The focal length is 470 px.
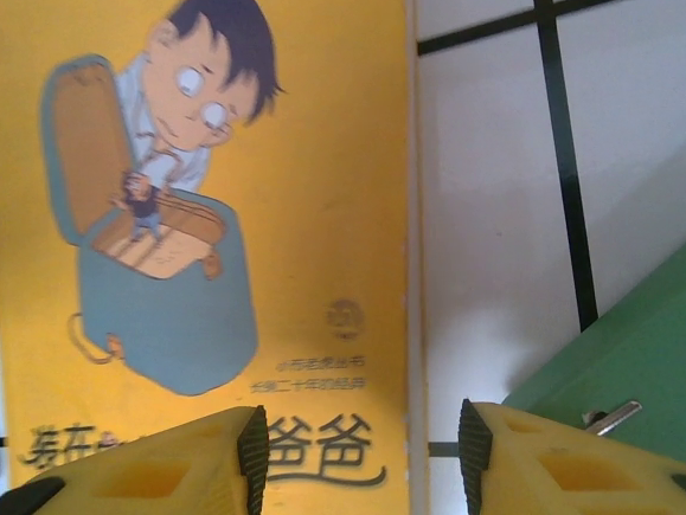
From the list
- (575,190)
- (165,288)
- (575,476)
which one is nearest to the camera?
(575,476)

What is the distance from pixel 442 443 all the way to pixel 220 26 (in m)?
0.122

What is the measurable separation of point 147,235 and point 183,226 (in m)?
0.012

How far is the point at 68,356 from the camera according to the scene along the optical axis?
0.145 metres

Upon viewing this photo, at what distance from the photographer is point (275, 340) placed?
0.119 metres

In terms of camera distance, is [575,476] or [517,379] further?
[517,379]

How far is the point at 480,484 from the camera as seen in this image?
83 mm

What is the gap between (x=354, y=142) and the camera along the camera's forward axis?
11.1 centimetres

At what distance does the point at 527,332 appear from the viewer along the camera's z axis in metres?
0.109

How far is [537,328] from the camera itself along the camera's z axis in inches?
4.24

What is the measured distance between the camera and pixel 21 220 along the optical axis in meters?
0.149

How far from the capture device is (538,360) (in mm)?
108

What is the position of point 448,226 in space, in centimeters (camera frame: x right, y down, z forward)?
(2.6, -0.8, 11.4)

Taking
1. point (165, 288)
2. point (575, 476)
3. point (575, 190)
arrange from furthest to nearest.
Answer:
point (165, 288) → point (575, 190) → point (575, 476)

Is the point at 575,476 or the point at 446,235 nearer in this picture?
the point at 575,476

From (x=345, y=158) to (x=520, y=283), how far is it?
0.051m

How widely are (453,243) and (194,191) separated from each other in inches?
2.72

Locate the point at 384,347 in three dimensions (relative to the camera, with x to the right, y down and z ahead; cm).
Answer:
(1.0, 2.1, 11.1)

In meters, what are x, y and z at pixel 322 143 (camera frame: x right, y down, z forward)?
(-0.005, -0.028, 0.113)

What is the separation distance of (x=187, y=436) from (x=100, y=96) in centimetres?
10.6

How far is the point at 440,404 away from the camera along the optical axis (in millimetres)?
117

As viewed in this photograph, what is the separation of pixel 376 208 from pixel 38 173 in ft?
0.356

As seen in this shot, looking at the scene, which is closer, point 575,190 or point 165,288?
point 575,190
